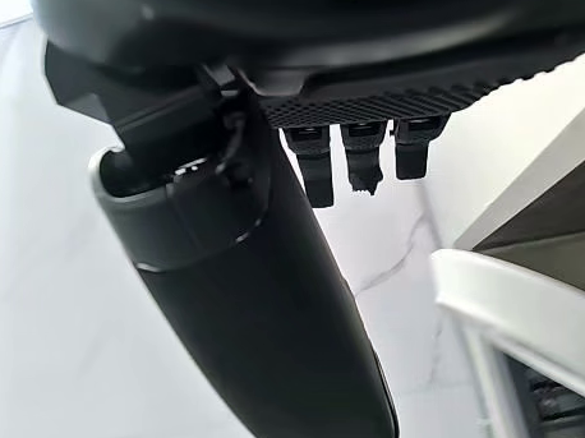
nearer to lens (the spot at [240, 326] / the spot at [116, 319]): The spot at [240, 326]
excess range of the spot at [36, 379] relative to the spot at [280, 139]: 54 centimetres
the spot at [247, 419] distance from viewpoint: 7 centimetres
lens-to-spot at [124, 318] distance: 61 centimetres
